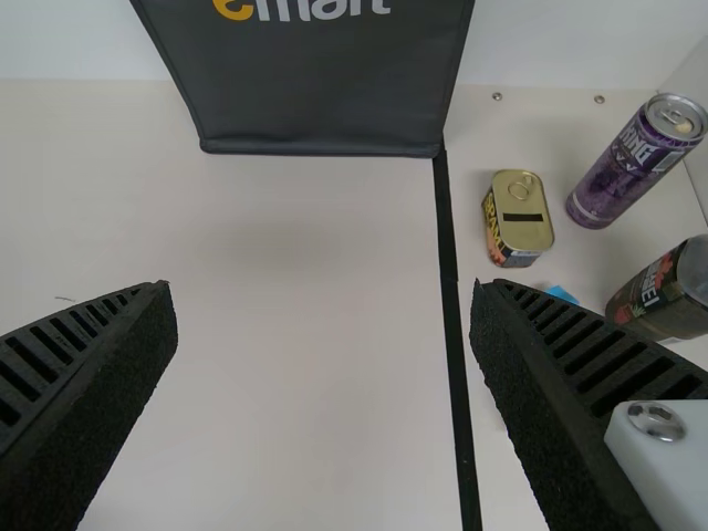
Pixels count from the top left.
How far away from the viewer does the purple can @ (636, 160) sit?

40cm

How far away from the viewer does the yellow-topped tin @ (518, 216) sit?

46cm

How far away from the viewer does the dark can @ (669, 290) sit?

36cm

How far away from the viewer does point (528, 428) sit?

8cm

How far away from the viewer does point (106, 321) sit?

9cm

How far away from the viewer does point (561, 231) sit?

51cm

Depth to point (552, 343), please.

9cm

